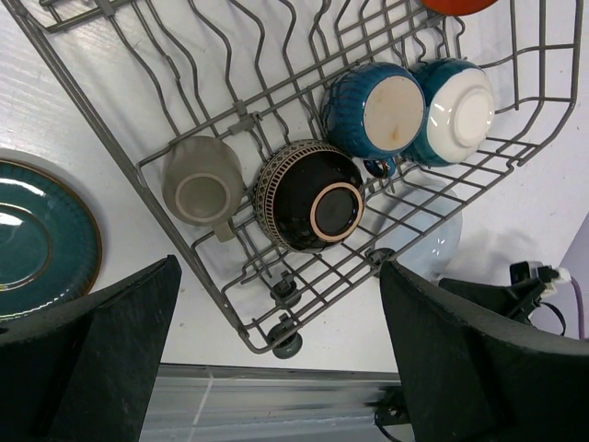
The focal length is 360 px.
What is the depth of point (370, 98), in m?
0.291
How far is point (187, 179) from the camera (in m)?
0.257
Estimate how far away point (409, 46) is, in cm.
37.3
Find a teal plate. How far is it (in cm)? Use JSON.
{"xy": [50, 235], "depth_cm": 27.6}
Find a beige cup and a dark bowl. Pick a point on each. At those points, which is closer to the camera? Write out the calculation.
Beige cup: pixel (203, 181), depth ~ 26.2 cm
Dark bowl: pixel (309, 202), depth ~ 30.3 cm
Compare the depths: 26.2 < 30.3
Closer to the camera: beige cup
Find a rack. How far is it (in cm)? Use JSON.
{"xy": [234, 71], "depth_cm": 30.4}
